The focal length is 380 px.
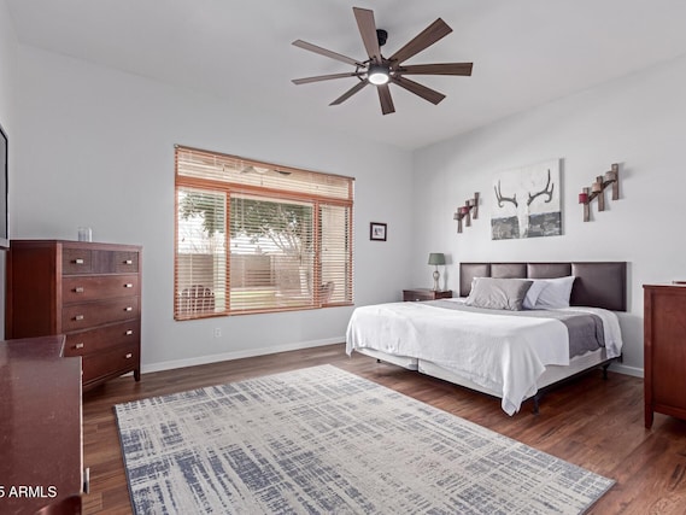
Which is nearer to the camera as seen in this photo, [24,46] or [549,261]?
[24,46]

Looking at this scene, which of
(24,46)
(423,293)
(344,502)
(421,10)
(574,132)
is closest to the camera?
(344,502)

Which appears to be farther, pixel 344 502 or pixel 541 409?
pixel 541 409

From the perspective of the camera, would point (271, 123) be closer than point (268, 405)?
No

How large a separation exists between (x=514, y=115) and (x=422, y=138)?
1.37m

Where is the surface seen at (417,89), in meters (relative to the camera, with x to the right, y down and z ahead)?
(0.65, -1.46, 3.29)

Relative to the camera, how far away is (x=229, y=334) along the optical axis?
456 centimetres

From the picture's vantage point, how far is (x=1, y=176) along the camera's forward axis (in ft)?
6.42

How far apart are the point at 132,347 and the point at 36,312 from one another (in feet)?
2.88

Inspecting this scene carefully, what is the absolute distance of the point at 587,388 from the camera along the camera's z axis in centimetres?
341

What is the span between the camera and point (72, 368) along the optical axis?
1.35 metres

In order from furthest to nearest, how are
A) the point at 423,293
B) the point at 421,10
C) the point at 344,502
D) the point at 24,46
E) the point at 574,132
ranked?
the point at 423,293 → the point at 574,132 → the point at 24,46 → the point at 421,10 → the point at 344,502

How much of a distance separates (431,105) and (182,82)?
280 centimetres

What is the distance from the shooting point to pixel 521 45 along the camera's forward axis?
3.26 metres

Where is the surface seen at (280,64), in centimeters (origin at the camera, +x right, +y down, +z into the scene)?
(-59, -185, 367)

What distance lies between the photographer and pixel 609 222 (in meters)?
3.95

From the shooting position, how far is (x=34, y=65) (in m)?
3.49

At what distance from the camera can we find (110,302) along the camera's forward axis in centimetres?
341

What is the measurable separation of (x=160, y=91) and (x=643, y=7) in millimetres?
4388

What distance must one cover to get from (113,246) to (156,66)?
1822mm

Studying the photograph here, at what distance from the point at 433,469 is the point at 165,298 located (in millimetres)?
3232

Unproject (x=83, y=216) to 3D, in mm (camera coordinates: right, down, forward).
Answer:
(-2457, -390, 3715)

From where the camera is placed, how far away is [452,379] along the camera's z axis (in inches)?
124
